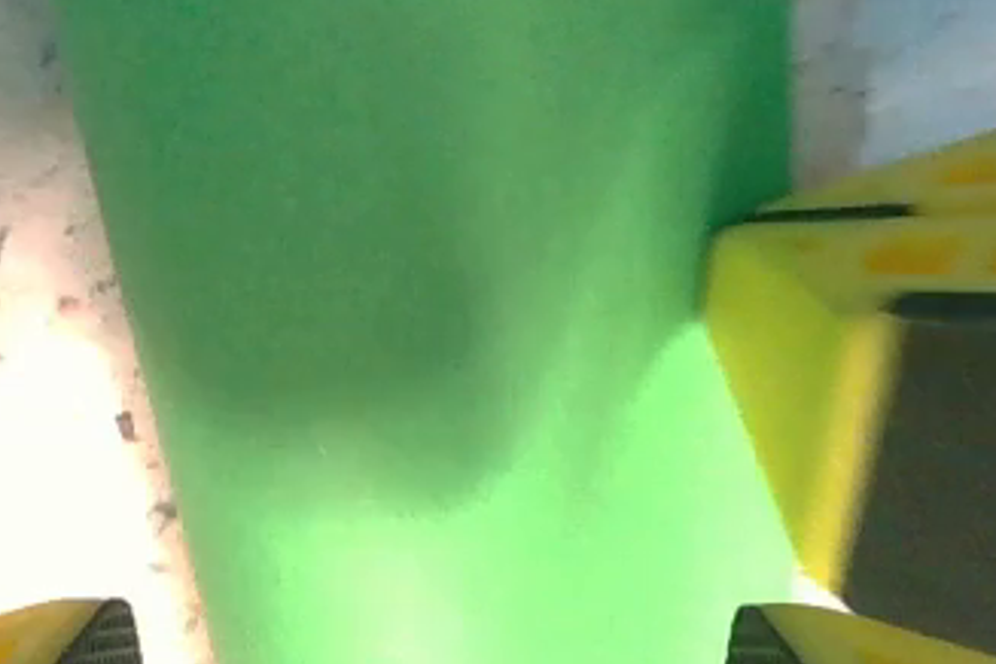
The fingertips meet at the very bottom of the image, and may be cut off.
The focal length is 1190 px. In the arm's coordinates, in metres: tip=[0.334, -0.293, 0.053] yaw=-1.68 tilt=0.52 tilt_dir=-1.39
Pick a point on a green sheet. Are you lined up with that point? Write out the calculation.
Green sheet: pixel (491, 461)
Where the gripper would land: (281, 474)
Gap right in the image ≈ 0.022 m
Gap up in the image ≈ -0.003 m
Image right, in the arm's axes = (cos(yaw), sin(yaw)) = (cos(-1.68), sin(-1.68)) = (-0.109, -0.994)
Image up, in the arm's axes = (-sin(yaw), cos(yaw)) = (0.994, -0.109)
Move = gap right × image right + gap up × image up = 0.022 × (-0.109, -0.994) + (-0.003) × (0.994, -0.109) = (-0.005, -0.022) m
Target = tip + move = (0.334, -0.293) + (-0.005, -0.022) = (0.329, -0.315) m
Length of the move = √((-0.005)² + (-0.022)²) = 0.023 m
Lined up (within 0.02 m)? 0.023 ≥ 0.02, so no
